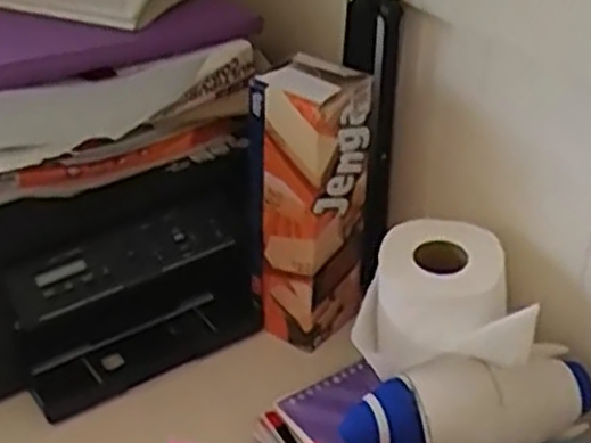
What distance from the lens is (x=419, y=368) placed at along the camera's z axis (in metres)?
0.709

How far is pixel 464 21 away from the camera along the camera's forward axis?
0.750 metres

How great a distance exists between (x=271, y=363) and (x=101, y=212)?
230 mm

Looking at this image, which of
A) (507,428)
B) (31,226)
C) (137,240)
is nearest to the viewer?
(507,428)

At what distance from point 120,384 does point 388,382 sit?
0.272m

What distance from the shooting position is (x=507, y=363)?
0.682 meters

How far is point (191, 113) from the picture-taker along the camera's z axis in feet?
2.746

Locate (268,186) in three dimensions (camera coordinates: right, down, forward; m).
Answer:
(-0.025, -0.032, 0.796)

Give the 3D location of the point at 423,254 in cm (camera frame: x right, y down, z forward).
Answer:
(10.4, 2.7, 73.3)

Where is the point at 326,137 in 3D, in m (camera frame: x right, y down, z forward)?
(0.025, -0.070, 0.738)

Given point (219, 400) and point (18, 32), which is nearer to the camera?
point (18, 32)

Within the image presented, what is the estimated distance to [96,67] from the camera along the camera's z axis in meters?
0.776

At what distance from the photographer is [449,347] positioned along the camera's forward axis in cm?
71.2

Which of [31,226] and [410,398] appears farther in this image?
[31,226]

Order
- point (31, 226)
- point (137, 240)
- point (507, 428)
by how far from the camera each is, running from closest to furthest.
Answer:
1. point (507, 428)
2. point (31, 226)
3. point (137, 240)

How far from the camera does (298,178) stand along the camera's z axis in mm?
776

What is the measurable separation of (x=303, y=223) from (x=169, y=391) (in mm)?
218

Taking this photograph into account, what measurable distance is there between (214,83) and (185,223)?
0.141m

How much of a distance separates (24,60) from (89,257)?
188mm

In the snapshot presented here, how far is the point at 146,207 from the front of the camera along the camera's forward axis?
2.709 ft

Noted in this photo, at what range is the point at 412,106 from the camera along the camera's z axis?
0.833 metres

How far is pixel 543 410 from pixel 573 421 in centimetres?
3.1
